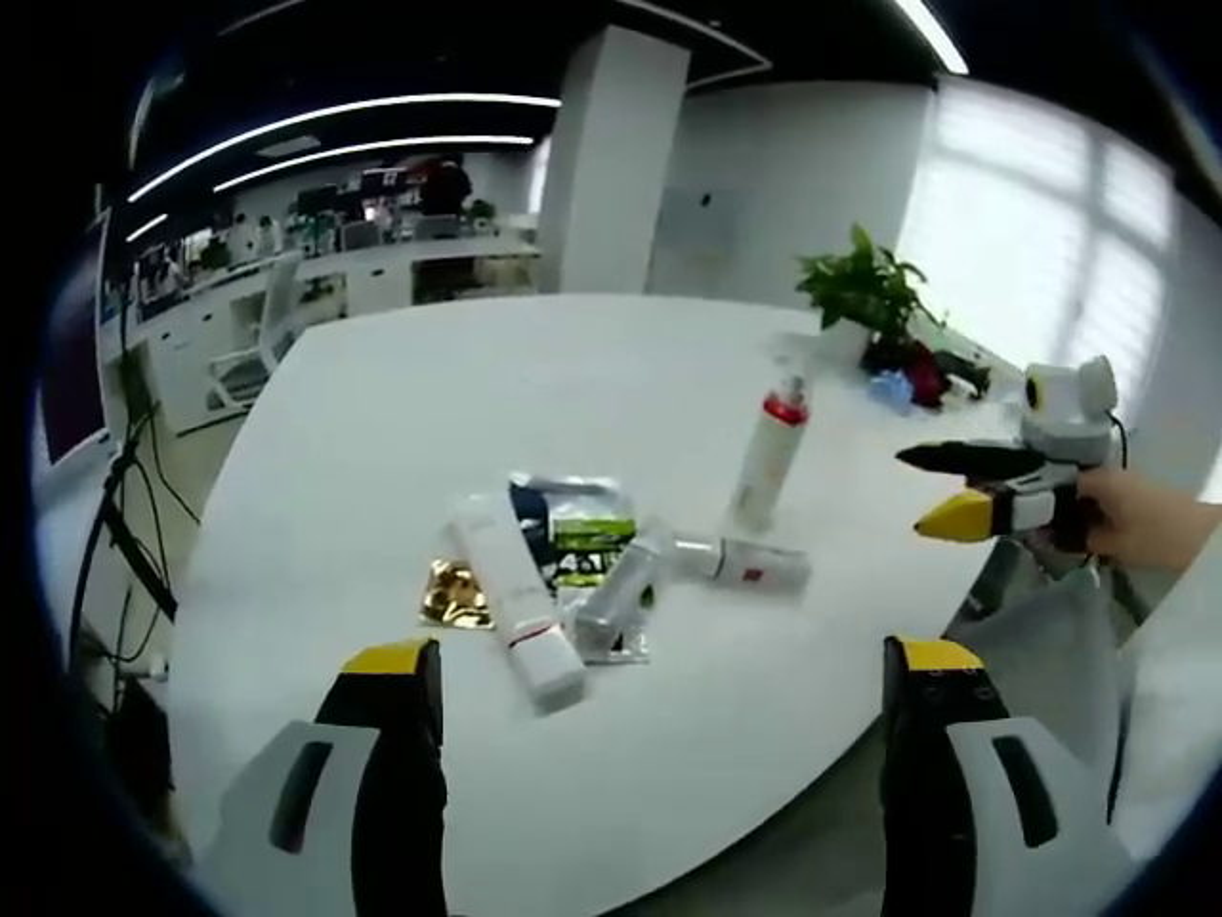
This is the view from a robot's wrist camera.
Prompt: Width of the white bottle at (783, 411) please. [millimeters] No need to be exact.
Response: 41 mm

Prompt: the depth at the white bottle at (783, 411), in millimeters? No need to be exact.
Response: 327 mm

